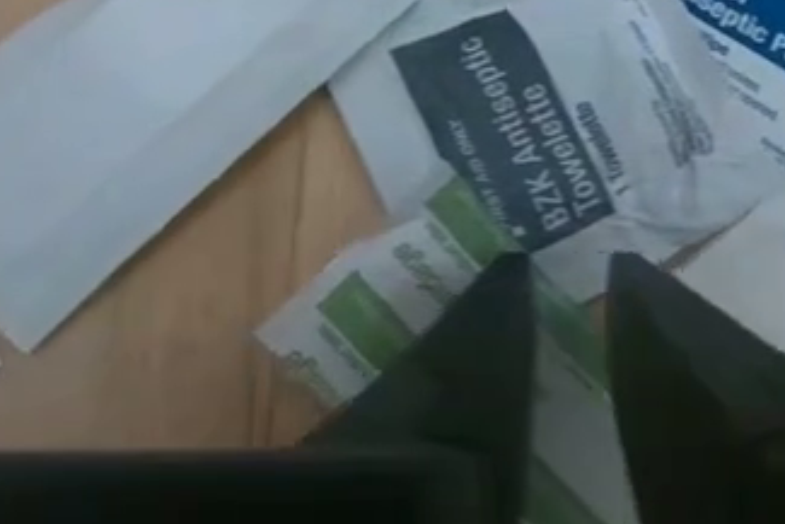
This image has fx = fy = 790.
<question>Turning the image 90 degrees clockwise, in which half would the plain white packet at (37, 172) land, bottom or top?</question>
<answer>top</answer>
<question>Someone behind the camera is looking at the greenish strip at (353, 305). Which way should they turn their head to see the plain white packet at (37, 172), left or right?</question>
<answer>left</answer>
